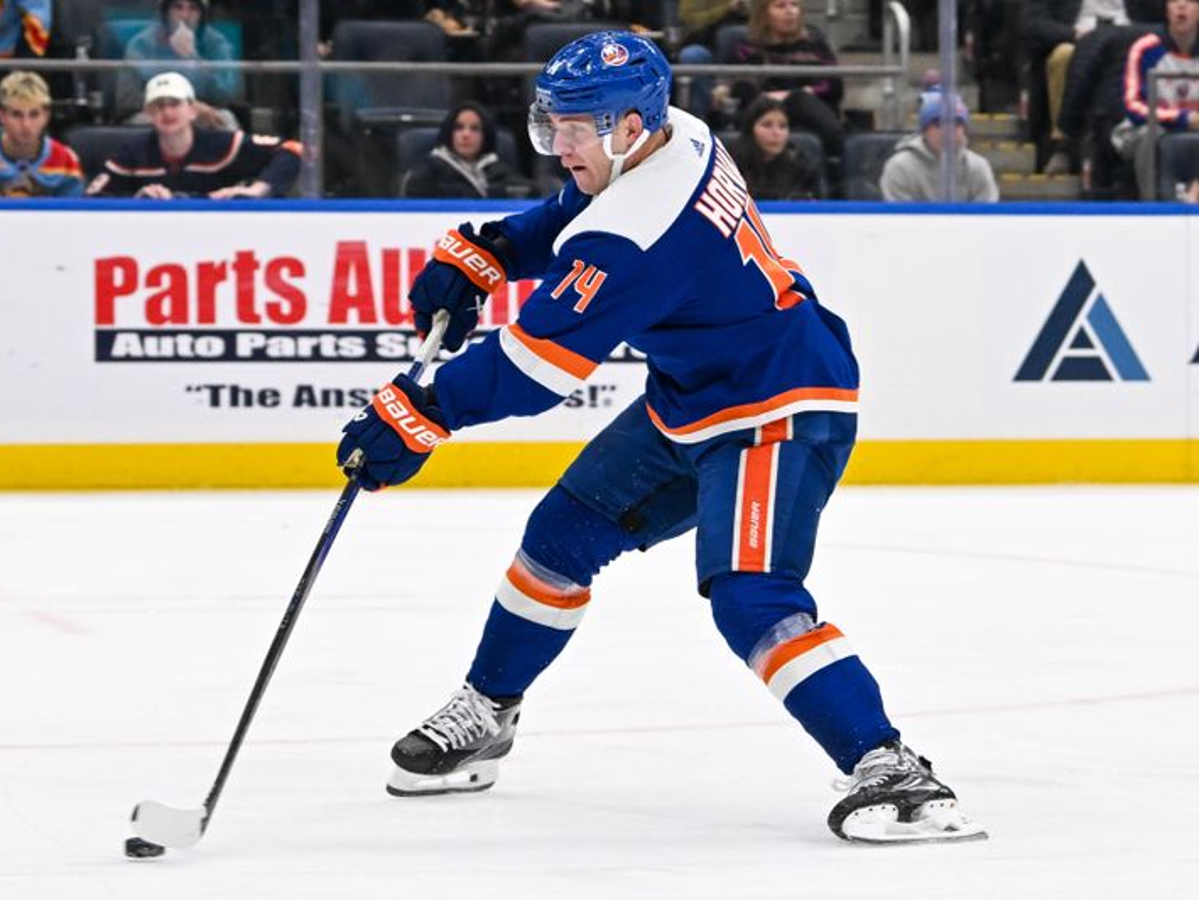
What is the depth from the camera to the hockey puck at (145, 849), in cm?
620.7
